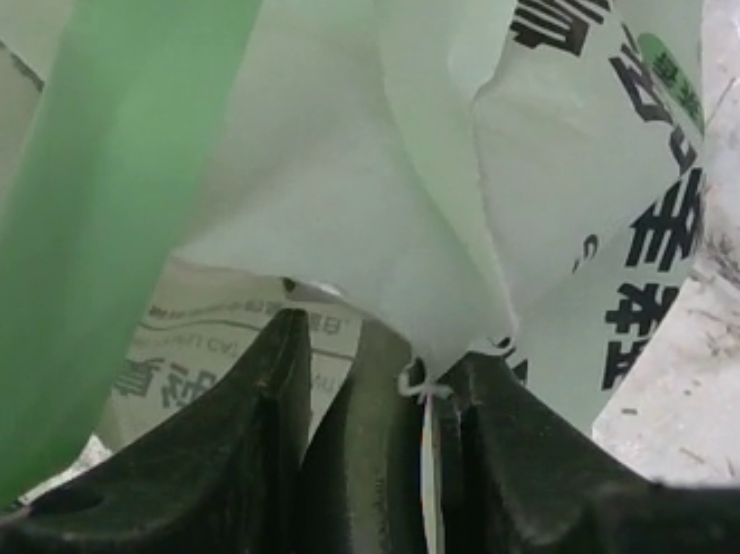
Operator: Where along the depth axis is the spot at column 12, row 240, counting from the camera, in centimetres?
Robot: 8.4 centimetres
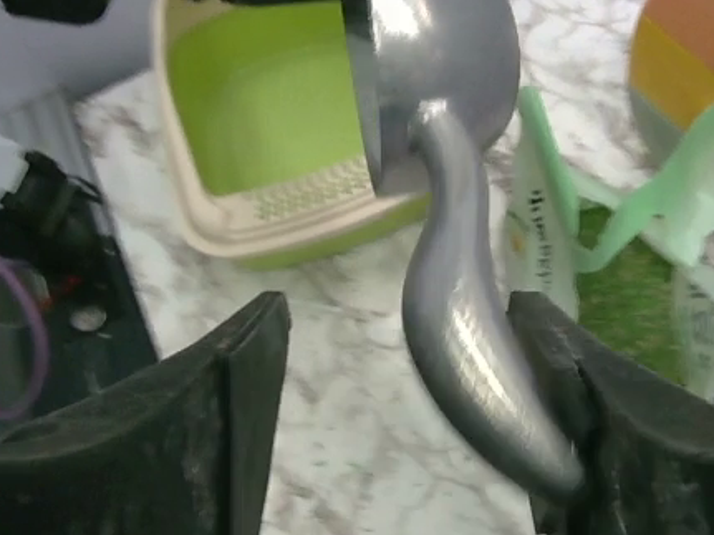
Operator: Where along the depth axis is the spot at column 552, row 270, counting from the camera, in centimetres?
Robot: 37.4 centimetres
